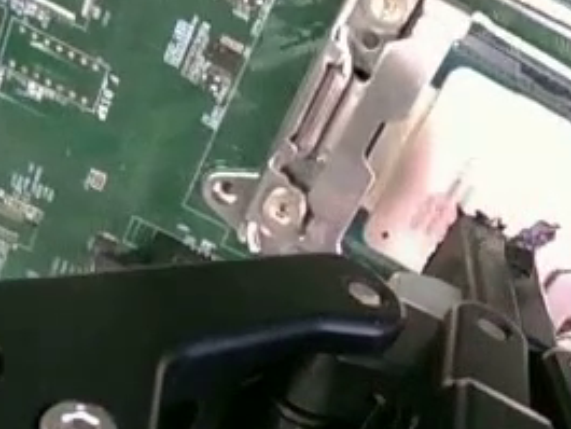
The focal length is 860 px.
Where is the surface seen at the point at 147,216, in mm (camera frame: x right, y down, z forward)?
(-29, 1, 192)

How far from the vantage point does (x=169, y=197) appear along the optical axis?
0.622 ft

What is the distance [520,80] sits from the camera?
0.16m

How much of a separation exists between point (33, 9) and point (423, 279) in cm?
9.6

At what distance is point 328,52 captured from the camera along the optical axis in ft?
0.54

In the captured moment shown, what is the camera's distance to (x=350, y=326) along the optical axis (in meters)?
0.10

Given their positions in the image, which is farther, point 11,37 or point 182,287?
point 11,37

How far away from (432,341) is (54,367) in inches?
2.19

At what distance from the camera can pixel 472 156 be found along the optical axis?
0.17 meters

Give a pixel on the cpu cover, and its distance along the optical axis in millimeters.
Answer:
[356,115], 168 millimeters

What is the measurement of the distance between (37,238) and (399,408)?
117 mm

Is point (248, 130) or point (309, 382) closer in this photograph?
point (309, 382)

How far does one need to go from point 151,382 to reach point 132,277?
18 mm

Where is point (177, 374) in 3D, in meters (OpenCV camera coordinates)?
(-0.011, 0.016, 0.088)

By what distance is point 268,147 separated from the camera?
181mm

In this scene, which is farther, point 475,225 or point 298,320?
point 475,225

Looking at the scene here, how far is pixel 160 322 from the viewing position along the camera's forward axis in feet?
0.30

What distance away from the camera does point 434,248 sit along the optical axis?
0.17 metres
